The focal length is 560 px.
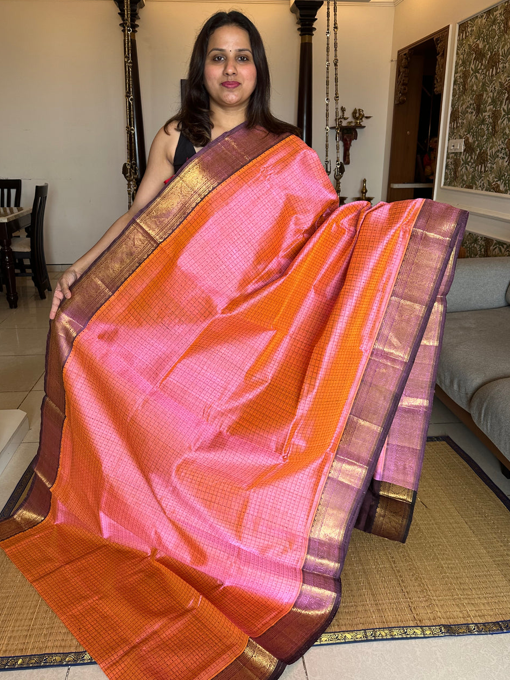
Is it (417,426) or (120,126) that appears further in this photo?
(120,126)

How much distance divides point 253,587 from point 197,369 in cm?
54

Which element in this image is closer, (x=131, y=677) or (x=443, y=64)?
(x=131, y=677)

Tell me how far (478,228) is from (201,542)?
127 inches

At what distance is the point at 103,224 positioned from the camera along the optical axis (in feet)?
18.8

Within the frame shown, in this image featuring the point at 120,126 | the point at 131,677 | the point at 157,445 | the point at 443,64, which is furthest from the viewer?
the point at 120,126

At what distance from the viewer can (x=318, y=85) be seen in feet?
18.0

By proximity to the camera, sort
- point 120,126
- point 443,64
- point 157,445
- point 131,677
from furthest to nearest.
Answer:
point 120,126 > point 443,64 > point 157,445 > point 131,677

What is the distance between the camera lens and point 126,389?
4.78ft

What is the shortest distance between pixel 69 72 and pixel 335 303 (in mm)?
4945

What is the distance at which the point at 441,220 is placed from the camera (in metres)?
1.44

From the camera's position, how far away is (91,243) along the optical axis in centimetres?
578

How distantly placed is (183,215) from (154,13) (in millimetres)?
4568

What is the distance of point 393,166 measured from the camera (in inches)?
221

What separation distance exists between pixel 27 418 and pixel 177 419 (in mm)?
1271

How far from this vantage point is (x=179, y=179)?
1542 millimetres

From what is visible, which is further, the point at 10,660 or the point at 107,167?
the point at 107,167

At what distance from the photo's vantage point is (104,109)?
5413mm

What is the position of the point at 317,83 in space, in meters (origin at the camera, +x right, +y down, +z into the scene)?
(0.62, -2.53, 5.49)

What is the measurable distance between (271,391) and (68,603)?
0.72 meters

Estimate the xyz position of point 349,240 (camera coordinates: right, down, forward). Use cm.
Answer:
(25, -27, 151)

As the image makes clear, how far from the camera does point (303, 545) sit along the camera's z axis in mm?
1371

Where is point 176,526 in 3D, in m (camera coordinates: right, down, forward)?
(-0.20, 0.47, 1.42)
